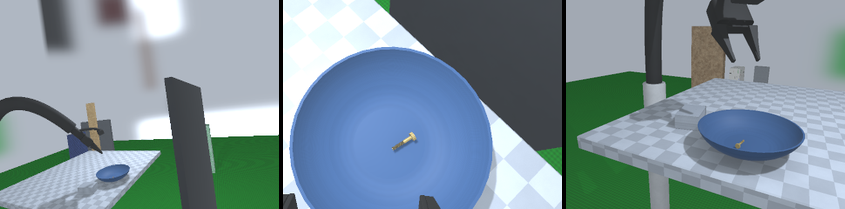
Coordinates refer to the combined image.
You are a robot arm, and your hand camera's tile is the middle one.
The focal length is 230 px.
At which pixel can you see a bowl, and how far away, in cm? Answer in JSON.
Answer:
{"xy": [365, 134], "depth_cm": 24.6}

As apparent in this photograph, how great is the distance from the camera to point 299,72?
0.259 m

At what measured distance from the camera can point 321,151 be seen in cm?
22.0

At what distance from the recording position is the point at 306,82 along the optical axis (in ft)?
0.843

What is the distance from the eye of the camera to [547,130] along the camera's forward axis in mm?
824

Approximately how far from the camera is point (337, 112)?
24.0 centimetres

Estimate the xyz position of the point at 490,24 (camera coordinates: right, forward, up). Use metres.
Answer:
(0.177, 0.686, 0.219)

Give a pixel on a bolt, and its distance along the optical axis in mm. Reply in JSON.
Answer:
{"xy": [405, 140], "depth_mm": 244}

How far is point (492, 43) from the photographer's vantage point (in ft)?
2.387

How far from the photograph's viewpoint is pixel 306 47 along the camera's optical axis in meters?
0.270

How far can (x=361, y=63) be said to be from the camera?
0.241m
